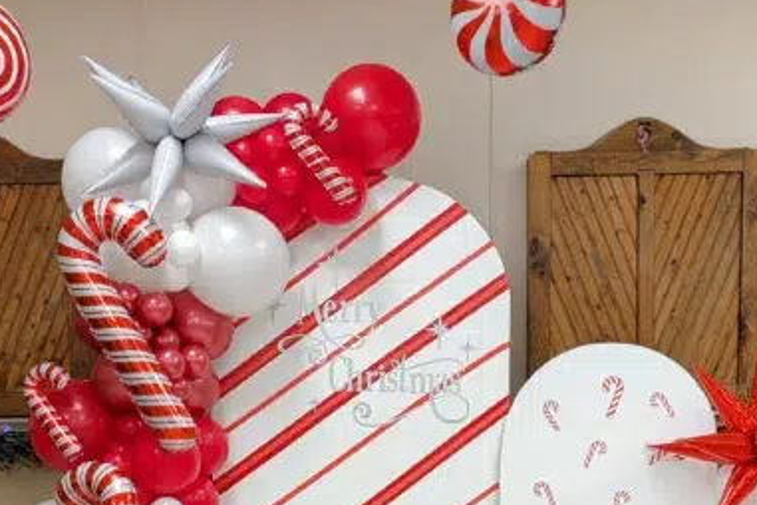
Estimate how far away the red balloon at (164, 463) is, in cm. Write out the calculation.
Opposite edges: (130, 463), (201, 463)
Physical span ≈ 18.9 cm
Apparent span = 201 - 130 = 71 px
Focal length ≈ 910 px
Depth = focal length * physical span / apparent span = 910 * 18.9 / 71 = 242.2 cm
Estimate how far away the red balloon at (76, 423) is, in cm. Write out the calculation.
Opposite edges: (70, 380), (70, 467)
Physical span ≈ 23.6 cm
Apparent span = 467 - 380 = 87 px
Depth = focal length * physical span / apparent span = 910 * 23.6 / 87 = 246.9 cm
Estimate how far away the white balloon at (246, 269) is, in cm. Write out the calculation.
Opposite edges: (238, 206), (238, 320)
Physical span ≈ 30.2 cm
Apparent span = 320 - 206 = 114 px
Depth = focal length * physical span / apparent span = 910 * 30.2 / 114 = 241.1 cm
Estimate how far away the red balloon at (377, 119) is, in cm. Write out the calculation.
Opposite edges: (349, 67), (401, 161)
Physical span ≈ 29.3 cm
Apparent span = sqrt((401 - 349)^2 + (161 - 67)^2) = 107 px
Depth = focal length * physical span / apparent span = 910 * 29.3 / 107 = 249.2 cm
